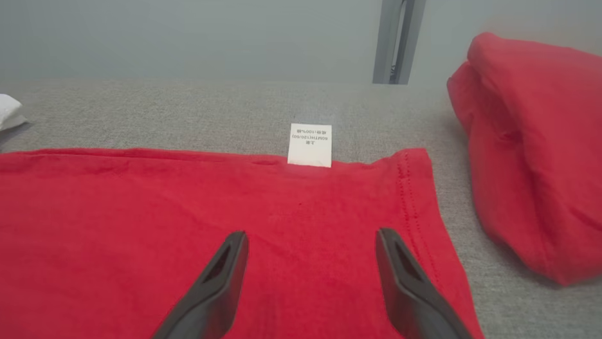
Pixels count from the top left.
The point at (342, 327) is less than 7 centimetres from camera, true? No
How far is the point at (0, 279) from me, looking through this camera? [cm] 13.1 centimetres
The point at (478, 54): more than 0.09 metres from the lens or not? Yes
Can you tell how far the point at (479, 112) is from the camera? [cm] 19.9 centimetres
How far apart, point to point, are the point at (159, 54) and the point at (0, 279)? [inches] 23.0 inches
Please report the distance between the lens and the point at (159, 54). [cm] 63.3 centimetres
